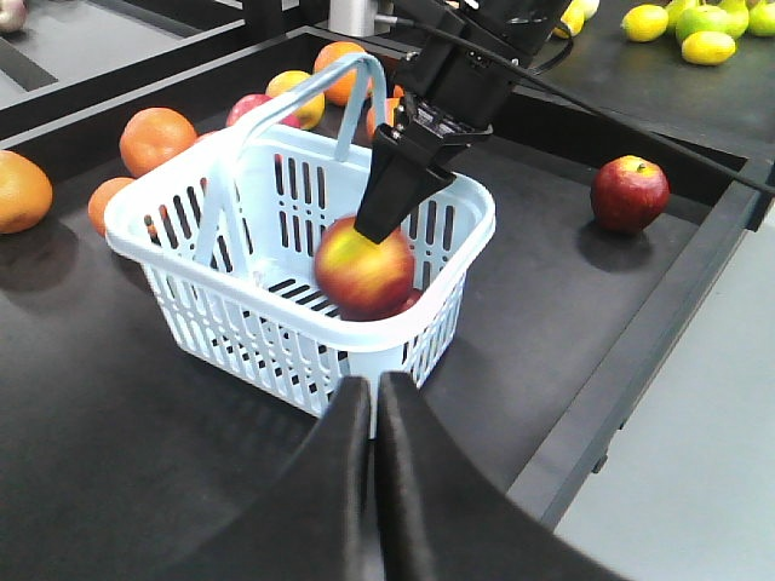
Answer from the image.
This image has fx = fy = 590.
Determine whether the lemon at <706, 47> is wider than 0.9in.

Yes

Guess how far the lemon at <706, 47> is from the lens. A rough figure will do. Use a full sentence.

The lemon at <706, 47> sits 97cm from the camera.

